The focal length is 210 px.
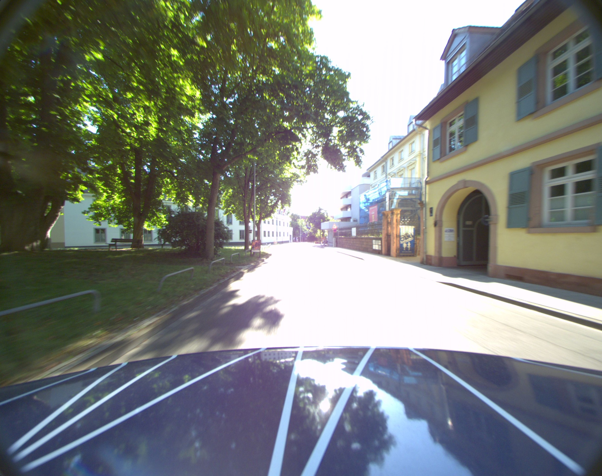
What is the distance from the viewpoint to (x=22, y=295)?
4.59m

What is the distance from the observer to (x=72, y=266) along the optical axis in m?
7.53

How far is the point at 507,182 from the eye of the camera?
23.9 feet

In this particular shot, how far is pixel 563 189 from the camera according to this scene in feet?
19.7

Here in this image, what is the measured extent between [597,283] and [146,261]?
15673 millimetres

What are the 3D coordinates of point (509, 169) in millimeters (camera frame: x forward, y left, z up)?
(7211, -7087, 2403)

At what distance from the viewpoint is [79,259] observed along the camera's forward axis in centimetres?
940

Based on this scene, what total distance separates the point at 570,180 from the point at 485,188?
2320 millimetres

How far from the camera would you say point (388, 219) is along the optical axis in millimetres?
16339

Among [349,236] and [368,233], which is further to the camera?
[349,236]

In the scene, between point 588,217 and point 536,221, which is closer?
point 588,217

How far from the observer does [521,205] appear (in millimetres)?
6778

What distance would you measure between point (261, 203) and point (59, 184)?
706 inches

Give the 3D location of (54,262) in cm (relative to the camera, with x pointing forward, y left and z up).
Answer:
(858, 1005, -90)

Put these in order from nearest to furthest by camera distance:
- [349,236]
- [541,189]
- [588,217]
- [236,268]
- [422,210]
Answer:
[588,217] < [541,189] < [236,268] < [422,210] < [349,236]

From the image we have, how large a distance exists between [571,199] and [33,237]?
70.0ft

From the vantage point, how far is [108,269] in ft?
25.8

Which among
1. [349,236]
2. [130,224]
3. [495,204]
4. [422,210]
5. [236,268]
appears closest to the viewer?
[495,204]

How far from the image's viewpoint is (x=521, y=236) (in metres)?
6.79

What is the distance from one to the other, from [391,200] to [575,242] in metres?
15.7

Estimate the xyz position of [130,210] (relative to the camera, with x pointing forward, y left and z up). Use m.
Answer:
(19.21, 15.64, 2.72)

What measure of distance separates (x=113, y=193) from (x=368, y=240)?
2331 cm

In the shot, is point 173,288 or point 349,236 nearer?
point 173,288
